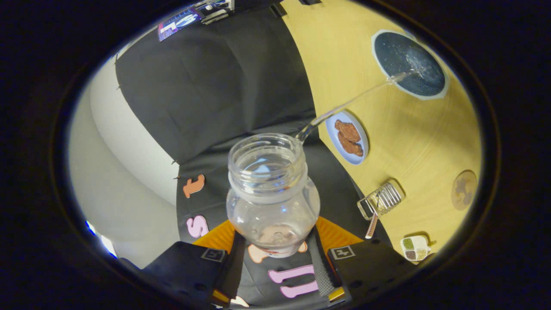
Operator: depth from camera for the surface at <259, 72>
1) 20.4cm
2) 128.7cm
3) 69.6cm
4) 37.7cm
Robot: 3
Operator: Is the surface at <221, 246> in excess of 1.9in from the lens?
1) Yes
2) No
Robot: 1
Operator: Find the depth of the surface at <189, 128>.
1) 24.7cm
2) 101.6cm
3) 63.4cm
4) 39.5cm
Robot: 2
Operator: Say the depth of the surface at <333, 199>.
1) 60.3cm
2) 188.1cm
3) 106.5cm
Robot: 1
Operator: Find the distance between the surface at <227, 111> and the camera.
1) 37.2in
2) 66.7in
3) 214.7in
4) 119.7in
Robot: 1
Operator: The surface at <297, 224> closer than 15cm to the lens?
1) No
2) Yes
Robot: 2
